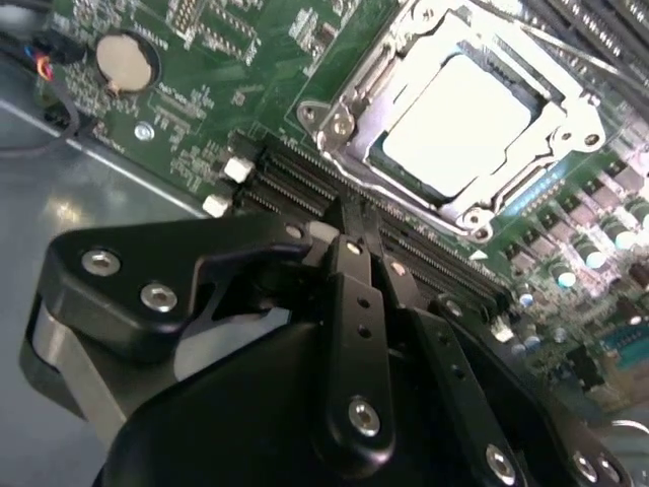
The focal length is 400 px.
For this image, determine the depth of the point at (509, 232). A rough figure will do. Approximately 18 cm.
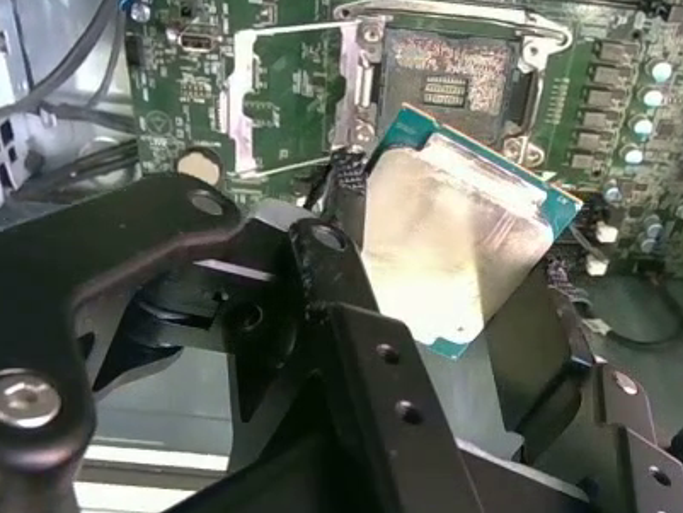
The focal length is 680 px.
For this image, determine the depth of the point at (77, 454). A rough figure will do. Approximately 6 cm.
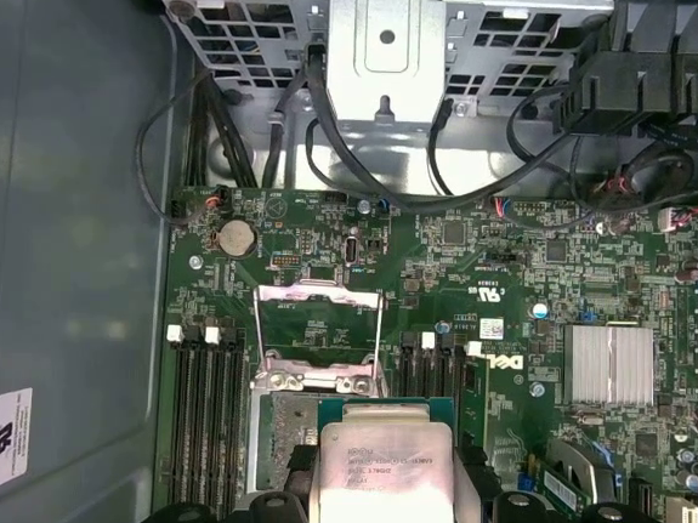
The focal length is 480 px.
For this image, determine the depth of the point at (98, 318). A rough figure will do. Approximately 21 cm.
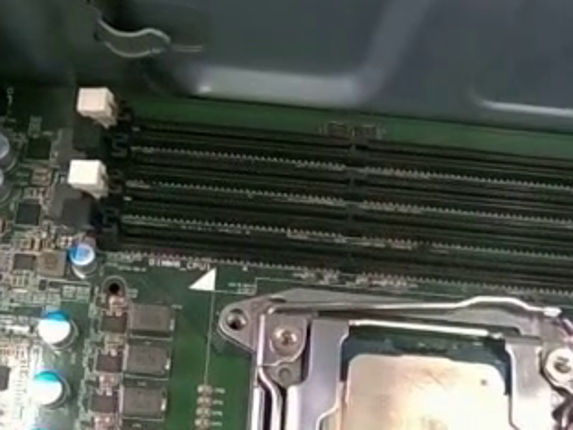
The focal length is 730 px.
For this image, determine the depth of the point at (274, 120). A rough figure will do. Approximately 21 cm.
